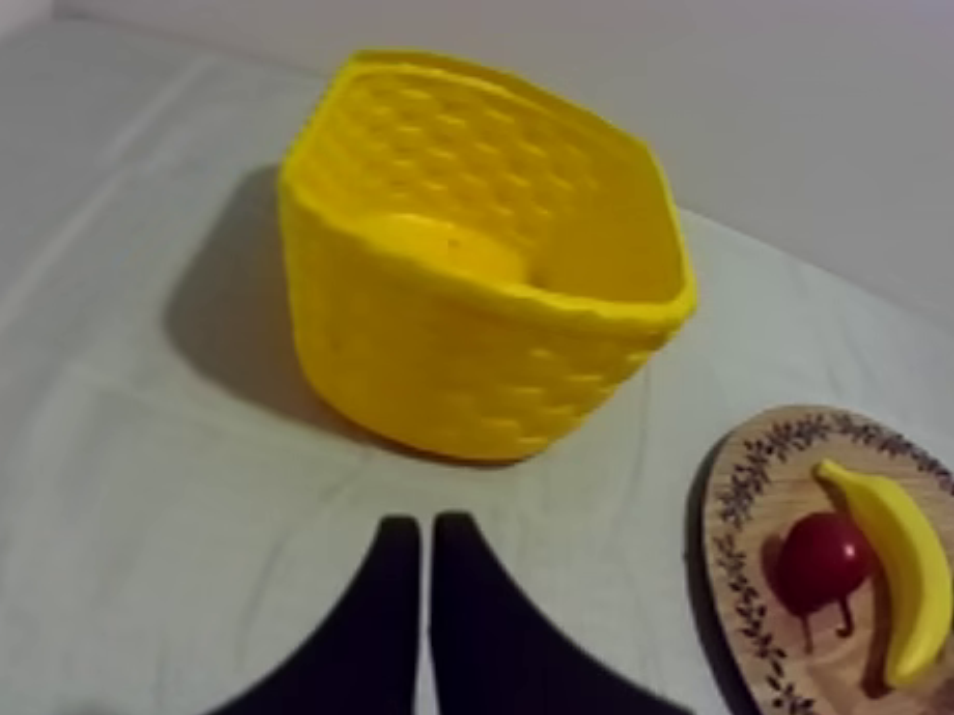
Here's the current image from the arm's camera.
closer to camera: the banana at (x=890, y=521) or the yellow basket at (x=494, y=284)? The closer one is the yellow basket.
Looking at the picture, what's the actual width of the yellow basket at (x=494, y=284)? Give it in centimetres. It's about 17.9 centimetres across.
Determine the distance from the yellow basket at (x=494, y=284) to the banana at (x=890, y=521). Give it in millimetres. About 297 millimetres.
